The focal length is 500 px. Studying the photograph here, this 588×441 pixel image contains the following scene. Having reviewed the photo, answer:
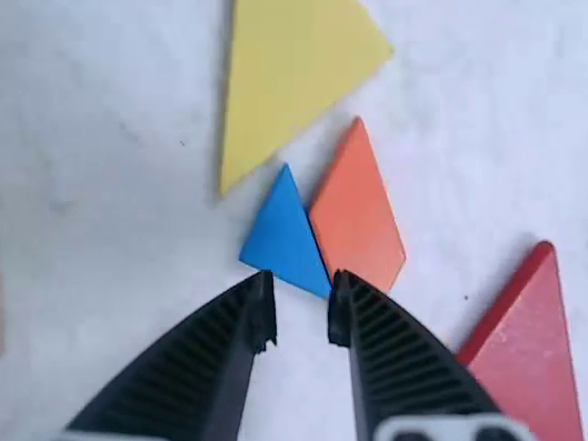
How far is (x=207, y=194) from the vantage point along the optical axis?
0.157 m

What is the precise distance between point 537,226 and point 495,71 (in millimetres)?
49

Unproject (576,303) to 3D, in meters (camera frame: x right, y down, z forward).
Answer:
(0.090, 0.027, 0.158)

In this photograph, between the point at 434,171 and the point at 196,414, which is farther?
the point at 434,171

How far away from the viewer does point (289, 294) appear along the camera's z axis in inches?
6.35

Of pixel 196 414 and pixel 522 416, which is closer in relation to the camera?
pixel 196 414

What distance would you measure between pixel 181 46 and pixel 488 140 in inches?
3.81

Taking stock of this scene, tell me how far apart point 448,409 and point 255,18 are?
0.113 meters

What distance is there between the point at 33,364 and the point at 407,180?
0.135m

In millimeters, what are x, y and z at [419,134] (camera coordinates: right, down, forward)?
(38, -26, 152)

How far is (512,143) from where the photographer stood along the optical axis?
15.1 centimetres

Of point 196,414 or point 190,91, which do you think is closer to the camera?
point 196,414

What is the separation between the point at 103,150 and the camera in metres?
0.157

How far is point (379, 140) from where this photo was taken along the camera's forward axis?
15.3cm

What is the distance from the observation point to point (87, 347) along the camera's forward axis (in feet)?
0.546

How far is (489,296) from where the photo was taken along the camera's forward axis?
6.24 inches

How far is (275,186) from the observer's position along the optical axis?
15.1 cm

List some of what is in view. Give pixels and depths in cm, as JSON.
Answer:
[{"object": "yellow triangle", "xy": [288, 58], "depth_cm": 14.4}, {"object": "small light blue triangle", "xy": [285, 239], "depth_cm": 15.3}, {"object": "red triangle", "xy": [531, 353], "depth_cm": 15.4}, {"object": "orange parallelogram", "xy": [356, 213], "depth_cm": 15.0}]
